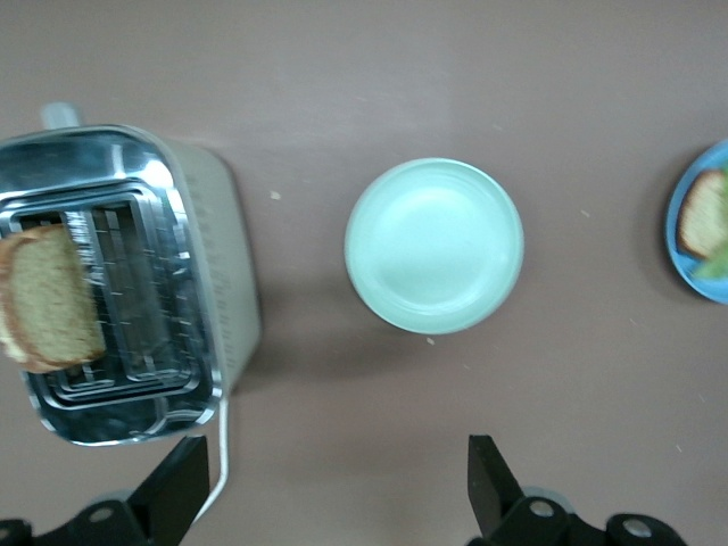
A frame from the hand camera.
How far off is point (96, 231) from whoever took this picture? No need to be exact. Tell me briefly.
Estimated at 33 centimetres.
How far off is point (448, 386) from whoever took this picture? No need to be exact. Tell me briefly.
Estimated at 56 centimetres.
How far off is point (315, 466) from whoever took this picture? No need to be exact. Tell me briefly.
Estimated at 57 centimetres.
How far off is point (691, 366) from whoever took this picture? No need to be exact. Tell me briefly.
Estimated at 57 centimetres.
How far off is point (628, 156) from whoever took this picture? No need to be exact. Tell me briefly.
Estimated at 51 centimetres.
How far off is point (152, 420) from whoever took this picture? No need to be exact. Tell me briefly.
Estimated at 35 centimetres.
